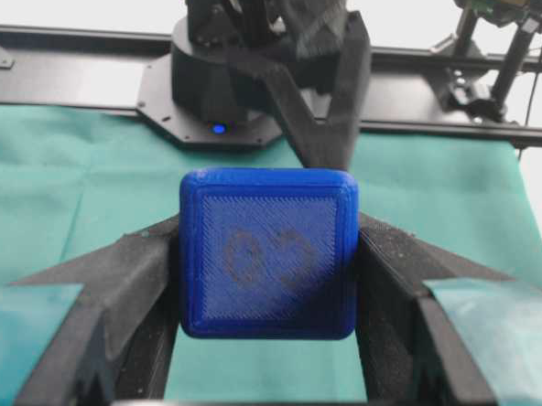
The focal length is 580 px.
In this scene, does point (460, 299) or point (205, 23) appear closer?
point (460, 299)

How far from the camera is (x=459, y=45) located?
769mm

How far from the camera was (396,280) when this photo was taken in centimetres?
11.7

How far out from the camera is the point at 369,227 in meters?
0.16

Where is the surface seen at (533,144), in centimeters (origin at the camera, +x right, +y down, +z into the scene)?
(30.4, -6.7, 68.0)

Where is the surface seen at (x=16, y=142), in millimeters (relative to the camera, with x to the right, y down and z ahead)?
(-265, -64, 600)

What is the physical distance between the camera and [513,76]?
0.70m

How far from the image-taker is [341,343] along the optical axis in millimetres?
476

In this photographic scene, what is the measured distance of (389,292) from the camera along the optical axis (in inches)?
4.77

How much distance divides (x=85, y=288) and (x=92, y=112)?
56.5cm

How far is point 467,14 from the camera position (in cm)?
73.8

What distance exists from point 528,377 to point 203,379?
38.2 centimetres

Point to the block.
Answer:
(266, 254)

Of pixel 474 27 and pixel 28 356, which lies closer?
pixel 28 356

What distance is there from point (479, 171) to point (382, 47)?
0.781ft

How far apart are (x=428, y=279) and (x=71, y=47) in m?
0.73

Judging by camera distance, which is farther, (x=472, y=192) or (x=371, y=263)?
(x=472, y=192)

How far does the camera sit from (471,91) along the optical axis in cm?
73.6
